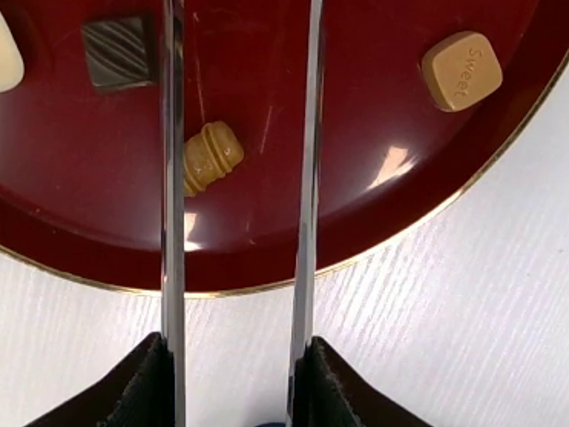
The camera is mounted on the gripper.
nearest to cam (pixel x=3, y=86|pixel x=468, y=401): pixel x=3, y=86
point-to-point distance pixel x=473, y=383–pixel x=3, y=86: 24.3 centimeters
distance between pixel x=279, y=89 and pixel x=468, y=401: 17.4 centimeters
